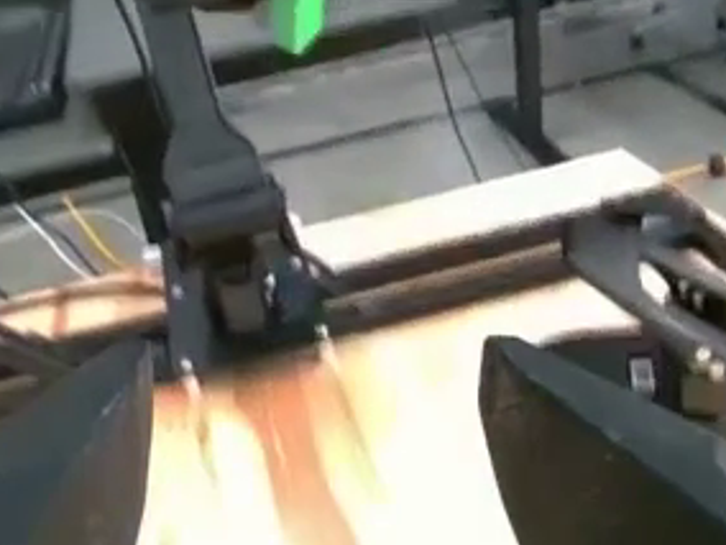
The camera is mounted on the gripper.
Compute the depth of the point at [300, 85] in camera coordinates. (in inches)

The point at [300, 85] sits about 138.1 inches away.

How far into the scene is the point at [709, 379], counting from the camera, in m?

Depth: 0.518 meters.

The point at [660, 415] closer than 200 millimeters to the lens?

Yep

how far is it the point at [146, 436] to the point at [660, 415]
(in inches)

2.2 inches or so.

